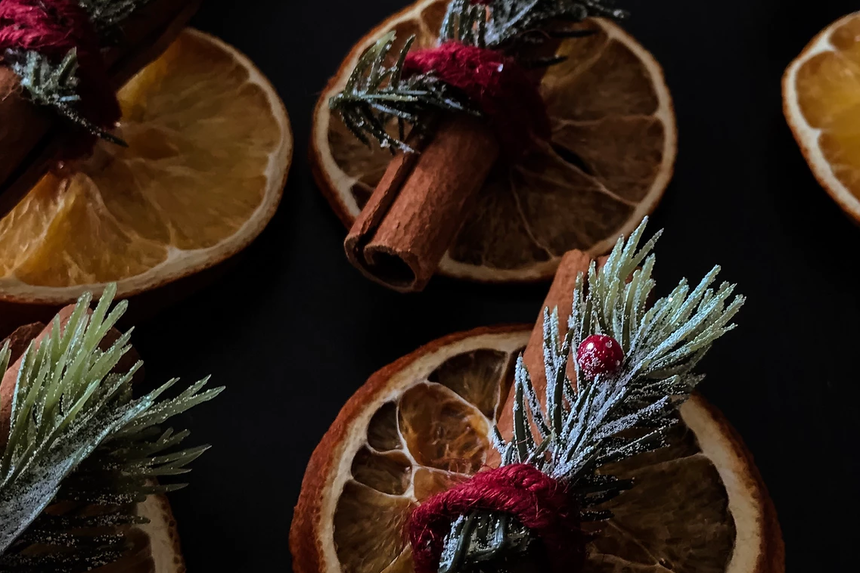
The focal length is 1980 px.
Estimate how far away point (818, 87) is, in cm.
34.3
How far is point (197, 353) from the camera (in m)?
0.31
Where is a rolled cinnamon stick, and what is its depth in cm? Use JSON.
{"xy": [442, 165], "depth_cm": 30.6}
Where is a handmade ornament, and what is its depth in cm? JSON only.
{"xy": [540, 550], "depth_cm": 26.9}
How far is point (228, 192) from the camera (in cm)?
32.0
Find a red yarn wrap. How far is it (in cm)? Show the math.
Position in the image: (509, 500)
Edge pixels: (407, 518), (579, 516)
Apparent size = √((579 − 407)² + (518 − 516)²) = 172 px
Physical size ≈ 2.3 cm
Depth = focal length × physical size ÷ apparent size = 1980 × 2.3 ÷ 172 = 26.5 cm
